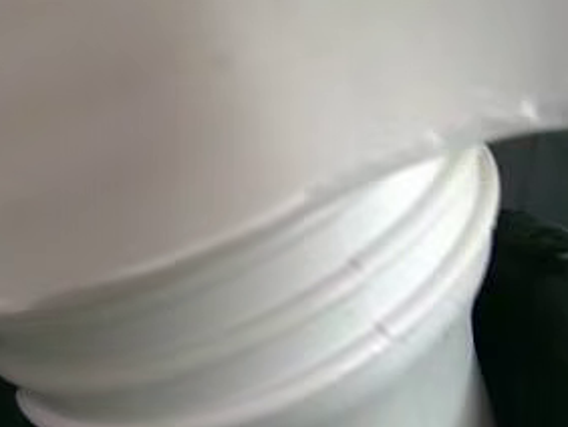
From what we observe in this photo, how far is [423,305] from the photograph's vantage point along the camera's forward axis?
6.2 cm

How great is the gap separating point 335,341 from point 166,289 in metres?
0.013

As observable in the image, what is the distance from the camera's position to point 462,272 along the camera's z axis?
0.214 ft

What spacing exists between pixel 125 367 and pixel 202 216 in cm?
1.5

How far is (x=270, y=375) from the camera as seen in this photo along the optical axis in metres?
0.057

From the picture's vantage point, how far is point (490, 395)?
7.9 cm

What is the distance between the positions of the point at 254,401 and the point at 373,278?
1.2 centimetres

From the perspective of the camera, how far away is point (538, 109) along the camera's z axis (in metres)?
0.058

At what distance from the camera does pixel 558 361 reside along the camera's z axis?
68 millimetres

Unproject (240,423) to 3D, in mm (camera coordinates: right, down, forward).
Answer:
(-3, 15, 59)

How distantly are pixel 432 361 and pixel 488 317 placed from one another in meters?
0.014

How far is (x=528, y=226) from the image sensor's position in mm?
81

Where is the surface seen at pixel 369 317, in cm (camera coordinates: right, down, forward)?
(0.6, 0.7, 5.9)

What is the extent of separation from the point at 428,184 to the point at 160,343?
22 millimetres

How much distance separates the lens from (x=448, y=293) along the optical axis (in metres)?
0.064

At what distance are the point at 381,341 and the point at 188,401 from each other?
0.015 metres

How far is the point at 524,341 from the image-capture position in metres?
0.073

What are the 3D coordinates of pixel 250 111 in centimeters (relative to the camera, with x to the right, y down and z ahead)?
(-0.2, -0.6, 5.2)
